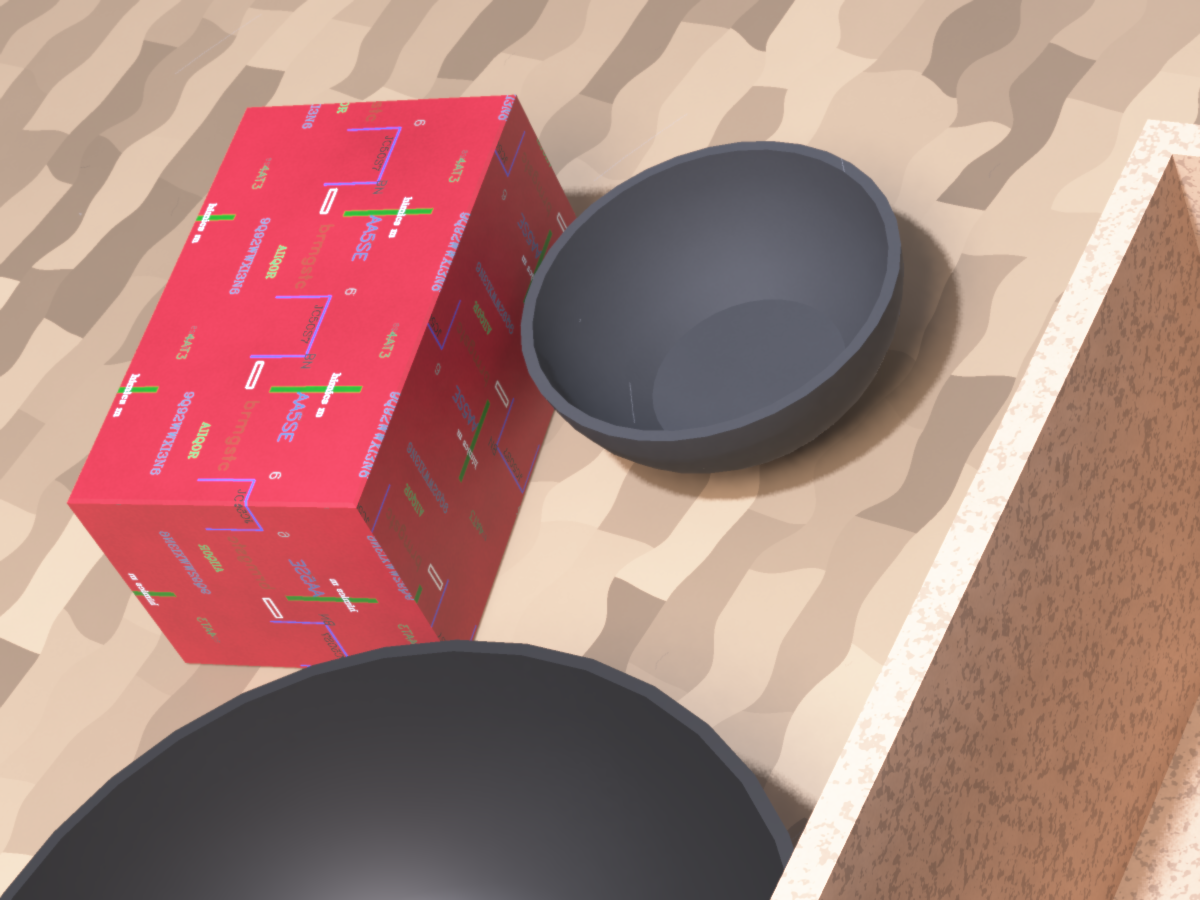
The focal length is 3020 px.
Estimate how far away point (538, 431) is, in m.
0.755
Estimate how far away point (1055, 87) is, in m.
0.778
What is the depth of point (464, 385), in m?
0.718
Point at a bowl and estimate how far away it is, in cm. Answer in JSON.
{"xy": [717, 306], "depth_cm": 76.1}
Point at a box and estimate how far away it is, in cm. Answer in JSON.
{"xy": [334, 386], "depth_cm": 69.7}
